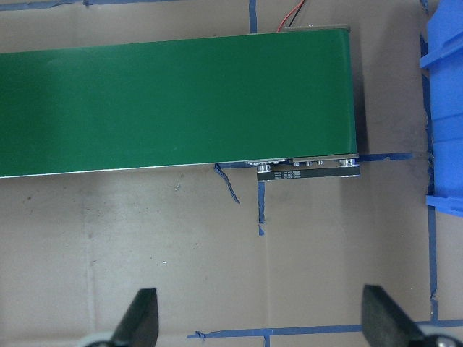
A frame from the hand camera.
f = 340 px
Prompt: gripper pushed 0.6 m where it points... still short of the blue bin at (x=443, y=61)? Return a boolean.
Response: false

Prompt: From the wrist cam's point of view, where is the blue bin at (x=443, y=61) relative to the gripper's aim, horizontally and vertically?
Response: Needs 0.255 m to the right and 0.171 m up to point at the blue bin at (x=443, y=61).

